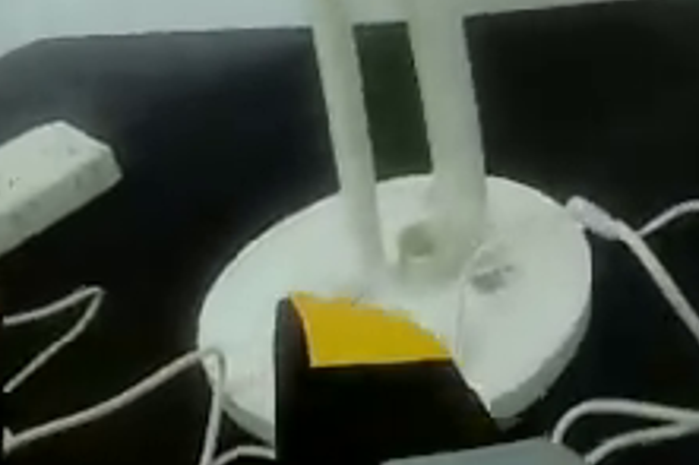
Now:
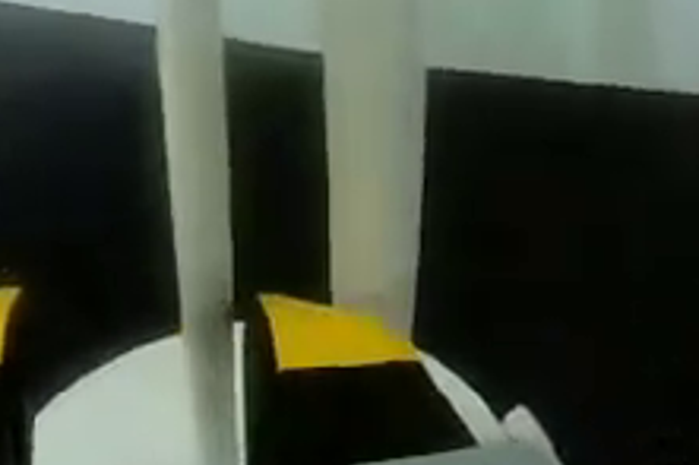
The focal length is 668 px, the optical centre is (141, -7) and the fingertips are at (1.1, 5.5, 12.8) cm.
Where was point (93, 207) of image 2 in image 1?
[219, 163]
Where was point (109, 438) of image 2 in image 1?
[289, 272]
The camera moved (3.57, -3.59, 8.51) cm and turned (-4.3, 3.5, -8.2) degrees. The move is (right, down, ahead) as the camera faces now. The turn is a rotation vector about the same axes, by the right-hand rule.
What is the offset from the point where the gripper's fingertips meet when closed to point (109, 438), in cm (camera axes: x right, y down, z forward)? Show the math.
Match in image 1: (289, 272)
Lens distortion: too large to triangulate
Depth by eye ≈ 16.8 cm
Right of the camera ≈ -1.0 cm
Down from the camera ≈ 13.3 cm
From the fingertips = (right, down, depth) - fingertips = (-1.0, 13.3, 16.8) - (1.1, 5.5, 12.8) = (-2.1, 7.8, 4.0) cm
Between the fingers? no
